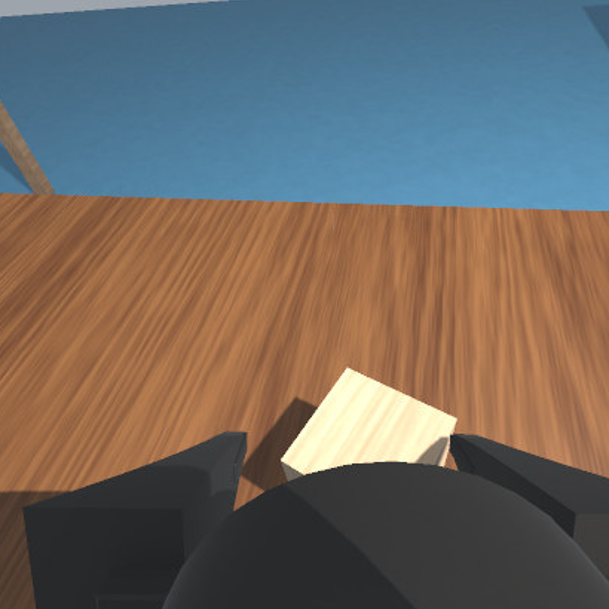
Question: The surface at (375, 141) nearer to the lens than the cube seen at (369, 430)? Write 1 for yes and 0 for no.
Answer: 0

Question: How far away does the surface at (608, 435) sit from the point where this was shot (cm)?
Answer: Approximately 16.8cm.

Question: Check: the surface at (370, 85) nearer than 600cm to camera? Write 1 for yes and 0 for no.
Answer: 1

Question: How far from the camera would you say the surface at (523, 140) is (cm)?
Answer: Approximately 186.6cm.

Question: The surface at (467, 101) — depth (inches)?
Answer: Approximately 85.7in.

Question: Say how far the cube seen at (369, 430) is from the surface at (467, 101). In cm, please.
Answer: Approximately 240.3cm.

